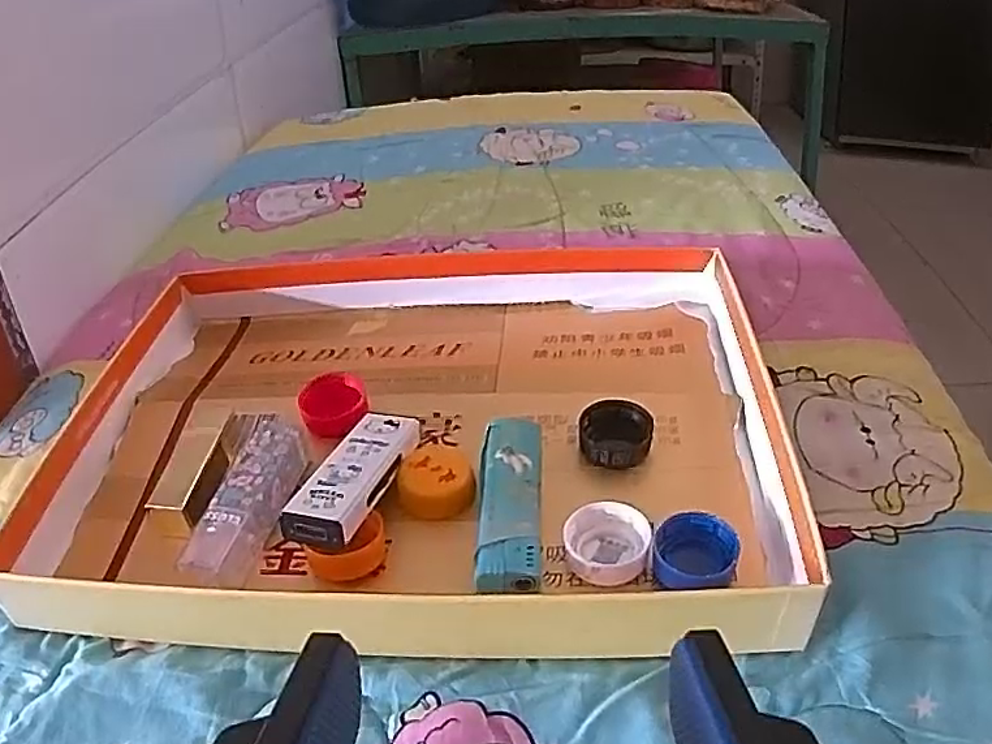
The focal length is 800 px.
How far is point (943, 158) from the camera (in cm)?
211.2
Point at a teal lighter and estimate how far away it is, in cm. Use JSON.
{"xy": [510, 482], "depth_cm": 29.5}
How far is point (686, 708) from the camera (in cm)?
10.4
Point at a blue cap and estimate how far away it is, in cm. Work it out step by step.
Position in the image: (691, 547)
Opposite edges: (652, 551), (740, 551)
Size in pixels = 740 - 652 = 88 px
Actual size ≈ 3.1 cm
Depth = focal length * actual size / size in pixels = 800 * 3.1 / 88 = 28.2 cm
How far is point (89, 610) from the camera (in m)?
0.25
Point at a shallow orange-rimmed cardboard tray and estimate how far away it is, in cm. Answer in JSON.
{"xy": [561, 624], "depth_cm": 23.7}
